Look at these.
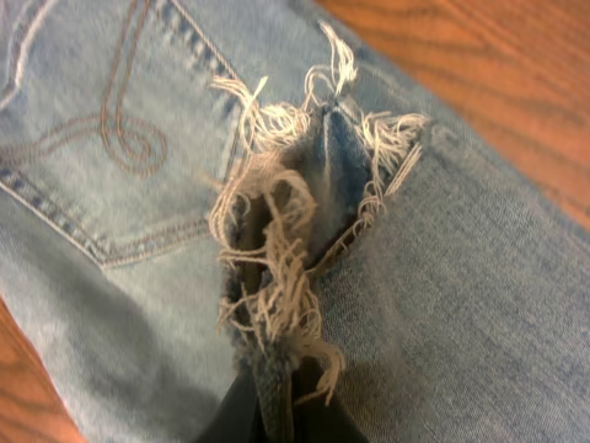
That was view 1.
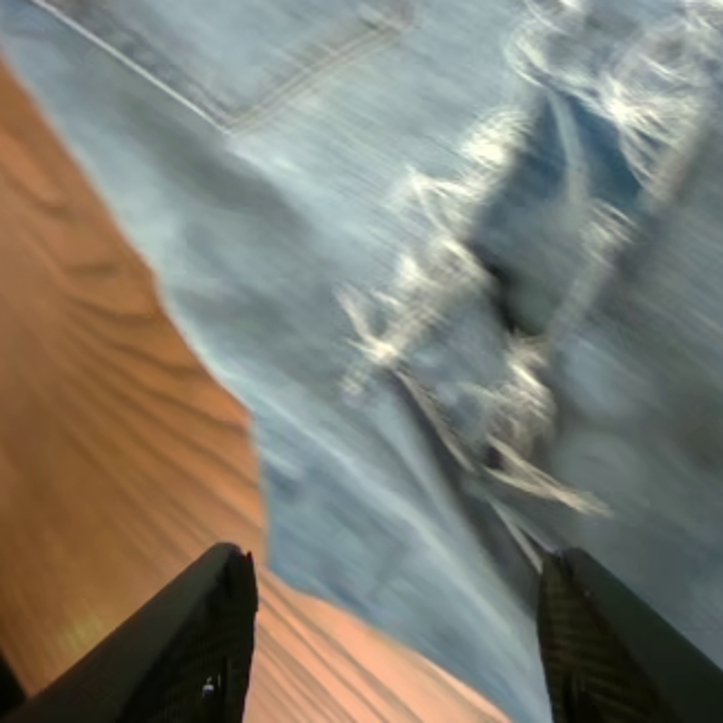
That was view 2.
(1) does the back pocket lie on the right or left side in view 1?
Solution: Left.
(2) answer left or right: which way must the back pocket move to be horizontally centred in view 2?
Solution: Right.
